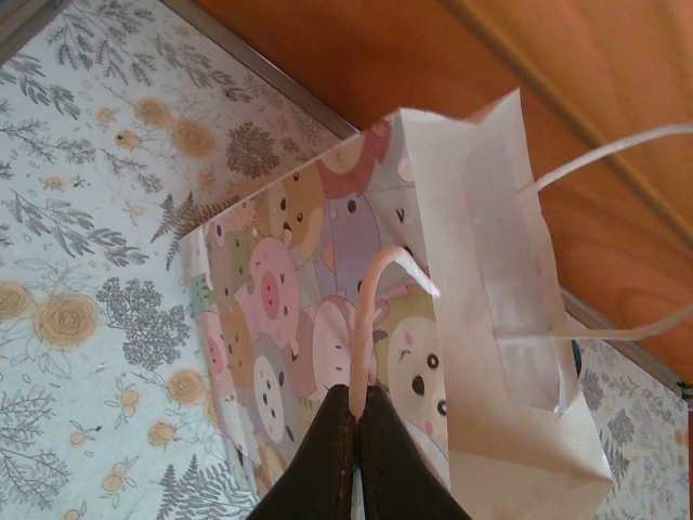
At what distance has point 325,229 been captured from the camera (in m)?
0.192

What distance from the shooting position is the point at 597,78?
0.392 m

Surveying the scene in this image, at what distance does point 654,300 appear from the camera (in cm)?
65.1

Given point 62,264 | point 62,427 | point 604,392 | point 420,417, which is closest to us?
point 420,417

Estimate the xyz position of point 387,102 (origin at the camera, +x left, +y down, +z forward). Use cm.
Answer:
(-4.7, -18.3, 49.4)

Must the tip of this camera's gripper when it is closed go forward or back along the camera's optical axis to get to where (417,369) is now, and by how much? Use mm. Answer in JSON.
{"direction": "forward", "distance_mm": 53}

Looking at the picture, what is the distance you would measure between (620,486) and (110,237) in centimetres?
76.2

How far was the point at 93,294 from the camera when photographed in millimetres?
335

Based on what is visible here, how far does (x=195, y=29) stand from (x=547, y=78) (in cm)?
35.8

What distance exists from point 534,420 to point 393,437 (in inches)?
7.20

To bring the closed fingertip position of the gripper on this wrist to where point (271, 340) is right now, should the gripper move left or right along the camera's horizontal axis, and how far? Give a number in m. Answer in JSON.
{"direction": "left", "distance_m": 0.045}

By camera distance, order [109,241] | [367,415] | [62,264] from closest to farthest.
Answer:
[367,415], [62,264], [109,241]

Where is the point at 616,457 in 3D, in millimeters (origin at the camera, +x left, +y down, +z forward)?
(-413, 304, 640)

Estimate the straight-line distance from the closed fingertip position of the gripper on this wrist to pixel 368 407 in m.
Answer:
0.018

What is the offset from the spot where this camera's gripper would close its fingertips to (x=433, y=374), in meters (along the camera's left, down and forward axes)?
(-0.028, 0.006, 0.048)

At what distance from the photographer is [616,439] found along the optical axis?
65.0 centimetres

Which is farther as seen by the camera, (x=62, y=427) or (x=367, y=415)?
(x=62, y=427)

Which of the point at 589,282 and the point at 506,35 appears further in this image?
the point at 589,282

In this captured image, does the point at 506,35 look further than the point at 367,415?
Yes

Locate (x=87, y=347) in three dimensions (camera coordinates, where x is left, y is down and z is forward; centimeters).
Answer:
(20.2, 6.9, 32.5)

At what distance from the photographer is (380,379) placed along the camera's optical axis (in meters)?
0.160

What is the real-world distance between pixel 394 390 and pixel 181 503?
0.277 metres

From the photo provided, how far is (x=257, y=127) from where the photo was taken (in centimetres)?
44.5

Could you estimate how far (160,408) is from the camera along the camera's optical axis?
34.3 centimetres

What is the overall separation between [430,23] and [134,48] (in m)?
0.281

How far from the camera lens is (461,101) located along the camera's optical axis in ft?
1.513

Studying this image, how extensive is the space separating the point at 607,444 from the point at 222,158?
68.2cm
